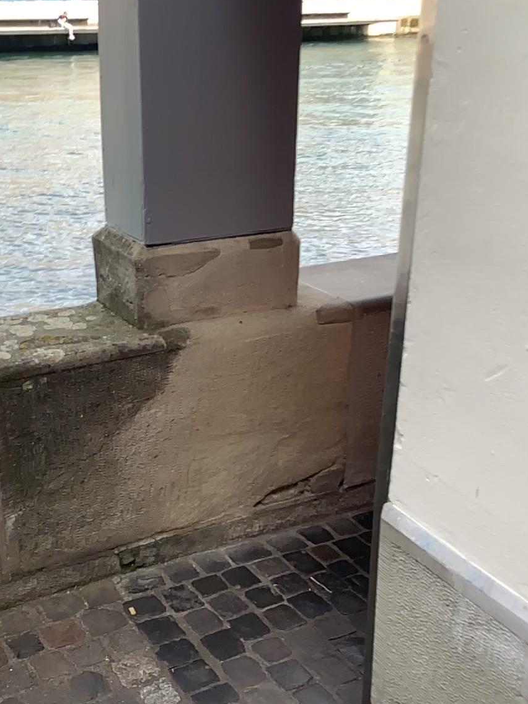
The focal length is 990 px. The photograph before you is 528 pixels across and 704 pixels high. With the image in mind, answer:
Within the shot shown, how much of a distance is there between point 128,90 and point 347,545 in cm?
143

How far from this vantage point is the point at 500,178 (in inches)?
53.2

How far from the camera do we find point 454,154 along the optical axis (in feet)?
4.71

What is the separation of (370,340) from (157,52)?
3.43 feet

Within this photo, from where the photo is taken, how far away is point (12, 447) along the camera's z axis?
97.1 inches

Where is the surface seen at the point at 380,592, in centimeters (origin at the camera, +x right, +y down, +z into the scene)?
(20, 41, 171)

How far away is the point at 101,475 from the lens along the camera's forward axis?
2.64m

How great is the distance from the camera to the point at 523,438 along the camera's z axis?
1376mm

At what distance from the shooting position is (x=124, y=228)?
269cm

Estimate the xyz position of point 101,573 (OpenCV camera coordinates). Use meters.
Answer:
(-0.45, 0.61, 2.72)

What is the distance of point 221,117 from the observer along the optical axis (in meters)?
2.59

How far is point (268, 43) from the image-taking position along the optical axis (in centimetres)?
256

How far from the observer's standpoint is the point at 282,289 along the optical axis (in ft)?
9.26

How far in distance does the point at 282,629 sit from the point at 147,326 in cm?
87

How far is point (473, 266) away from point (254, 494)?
5.36 ft

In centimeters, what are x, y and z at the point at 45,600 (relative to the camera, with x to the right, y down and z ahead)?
(-59, 67, 261)
